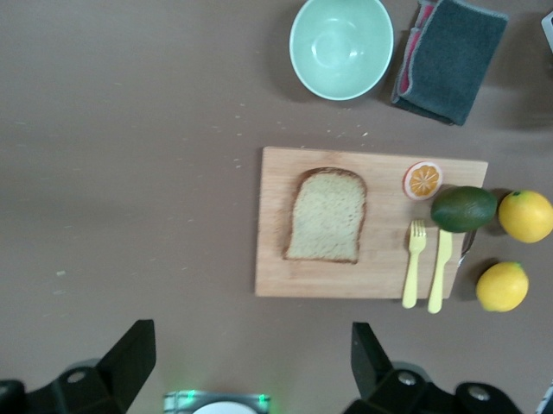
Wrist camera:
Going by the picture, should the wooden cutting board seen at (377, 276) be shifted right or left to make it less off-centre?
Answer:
Left.
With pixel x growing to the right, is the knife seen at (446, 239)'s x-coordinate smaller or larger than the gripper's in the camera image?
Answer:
Larger.
